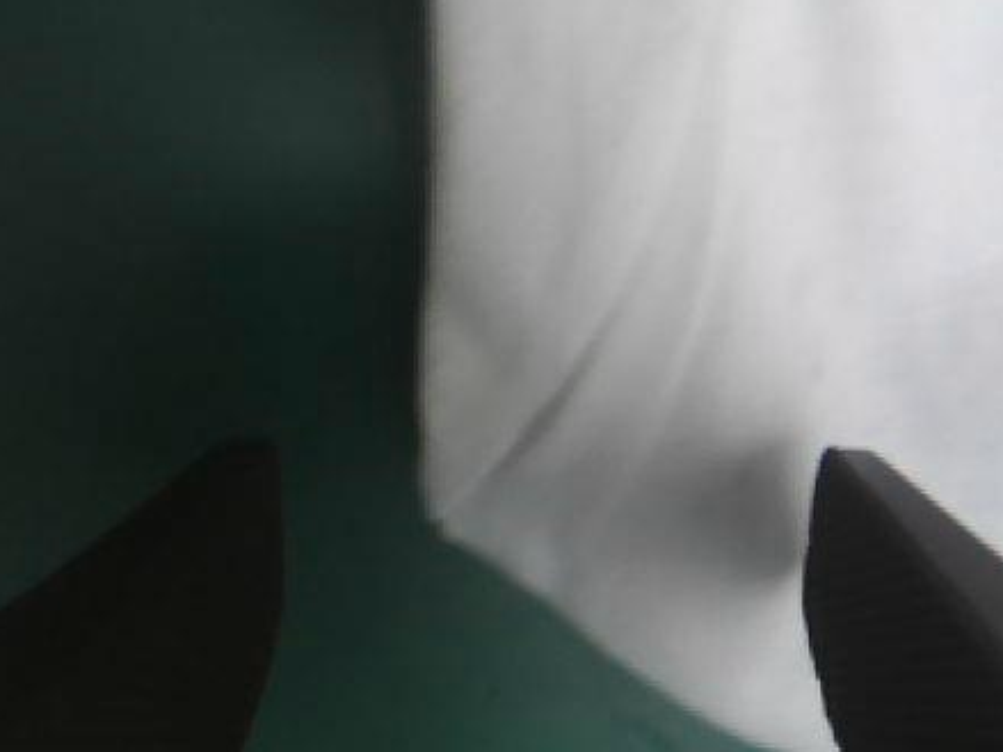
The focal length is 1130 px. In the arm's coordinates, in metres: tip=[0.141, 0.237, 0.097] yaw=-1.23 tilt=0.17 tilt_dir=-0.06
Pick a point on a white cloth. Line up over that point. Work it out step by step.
White cloth: pixel (853, 46)
Going straight down, the gripper lands at: (537, 470)
Offset right in the image ≈ 0.033 m
Offset up in the image ≈ 0.051 m
Image right, in the arm's axes = (cos(yaw), sin(yaw)) = (cos(-1.23), sin(-1.23)) = (0.334, -0.942)
Image up, in the arm's axes = (-sin(yaw), cos(yaw)) = (0.942, 0.334)
Move = offset right * image right + offset up * image up = 0.033 * (0.334, -0.942) + 0.051 * (0.942, 0.334) = (0.059, -0.014) m
Target = tip + move = (0.141, 0.237) + (0.059, -0.014) = (0.200, 0.223) m
Length of the move = sqrt(0.059^2 + (-0.014)^2) = 0.061 m
Lined up before the move (within 0.02 m)? 0.061 >= 0.02, so no
